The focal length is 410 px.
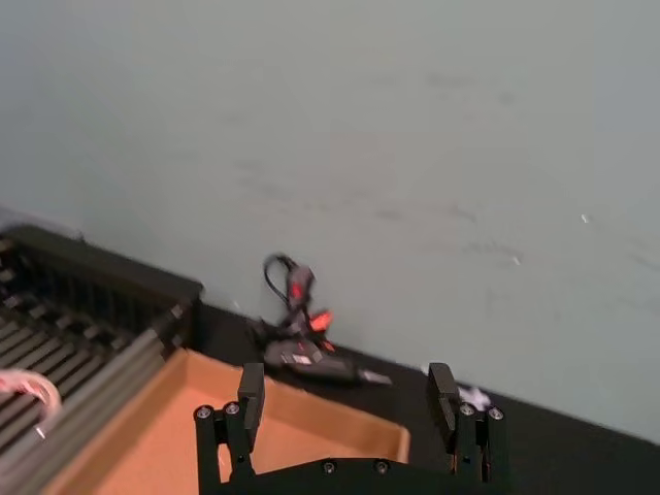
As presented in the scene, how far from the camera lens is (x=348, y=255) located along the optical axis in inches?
15.82

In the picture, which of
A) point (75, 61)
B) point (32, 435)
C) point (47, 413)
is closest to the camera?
point (32, 435)

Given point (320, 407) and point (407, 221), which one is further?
point (407, 221)

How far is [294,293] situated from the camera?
1.301 feet

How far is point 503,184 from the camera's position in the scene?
0.334 m

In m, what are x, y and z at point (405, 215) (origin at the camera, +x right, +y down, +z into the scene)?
(0.066, -0.035, 0.368)

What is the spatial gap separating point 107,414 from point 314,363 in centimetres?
17.6

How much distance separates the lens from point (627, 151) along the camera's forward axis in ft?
0.986

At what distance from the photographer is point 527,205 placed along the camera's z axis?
336mm

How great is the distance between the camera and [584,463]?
36.4 cm

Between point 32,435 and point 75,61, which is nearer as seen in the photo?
point 32,435

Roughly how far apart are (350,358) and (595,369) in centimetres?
23.4

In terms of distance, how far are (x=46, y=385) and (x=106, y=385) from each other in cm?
8.8

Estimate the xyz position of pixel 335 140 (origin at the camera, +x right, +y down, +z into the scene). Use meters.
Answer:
(0.003, -0.100, 0.358)

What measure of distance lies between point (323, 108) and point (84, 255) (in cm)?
25.4

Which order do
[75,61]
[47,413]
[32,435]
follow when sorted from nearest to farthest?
[32,435]
[47,413]
[75,61]

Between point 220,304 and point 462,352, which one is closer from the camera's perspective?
point 462,352

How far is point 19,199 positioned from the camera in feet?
1.645

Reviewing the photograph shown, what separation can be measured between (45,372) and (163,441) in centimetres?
12.4

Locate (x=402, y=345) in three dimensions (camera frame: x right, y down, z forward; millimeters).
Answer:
(74, 98, 429)

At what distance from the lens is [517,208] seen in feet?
1.114

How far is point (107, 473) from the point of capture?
0.280m

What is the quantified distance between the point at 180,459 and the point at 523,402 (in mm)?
332
